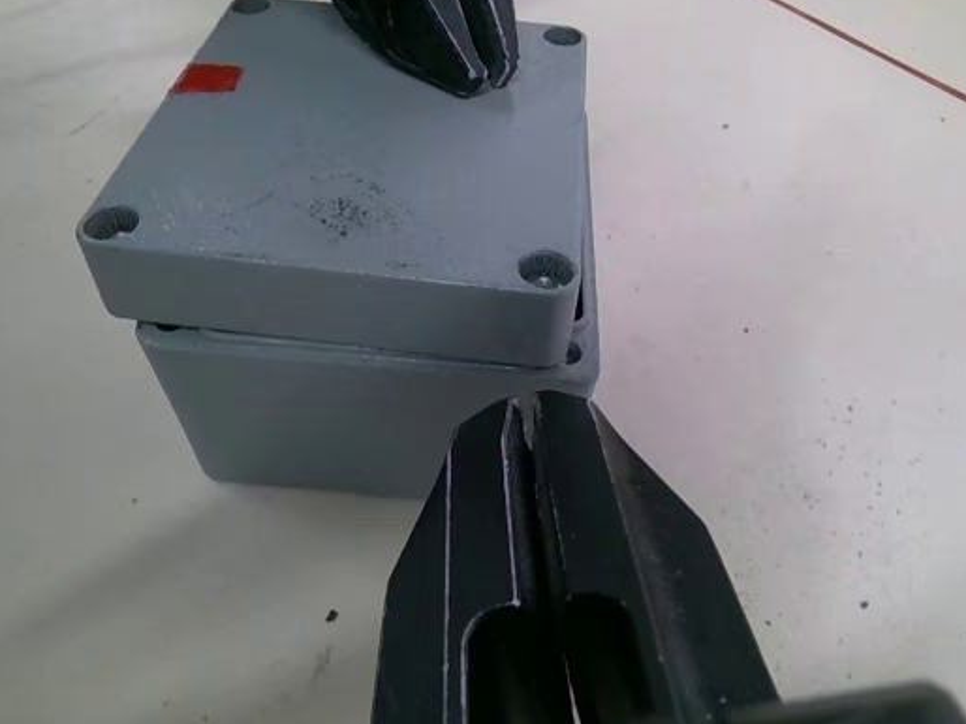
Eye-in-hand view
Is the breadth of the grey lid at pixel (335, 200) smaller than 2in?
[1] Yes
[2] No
[2] No
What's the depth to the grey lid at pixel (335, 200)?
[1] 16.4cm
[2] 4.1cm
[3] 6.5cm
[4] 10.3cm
[4] 10.3cm
